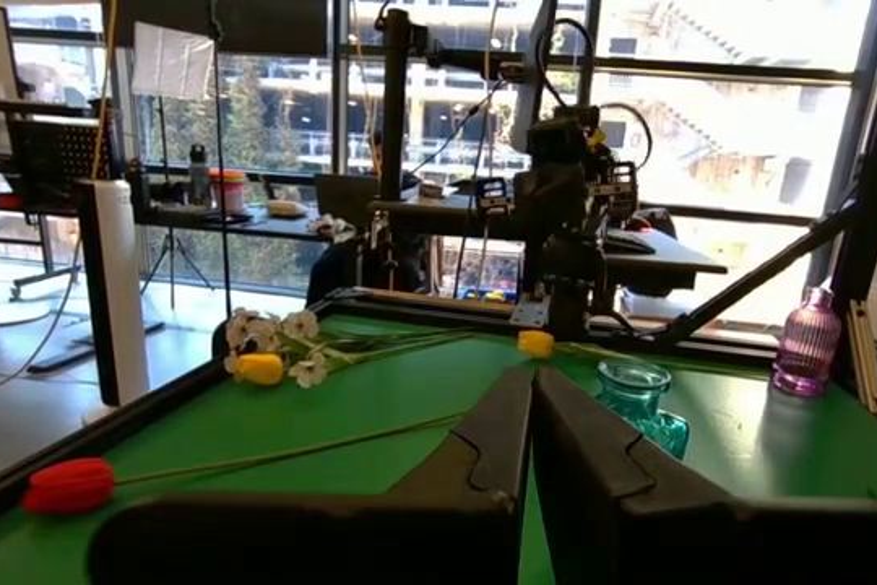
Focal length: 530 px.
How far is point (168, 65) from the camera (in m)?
2.982
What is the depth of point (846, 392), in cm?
66.3
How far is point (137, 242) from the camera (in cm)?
195.7
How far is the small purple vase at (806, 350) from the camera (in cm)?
68.2
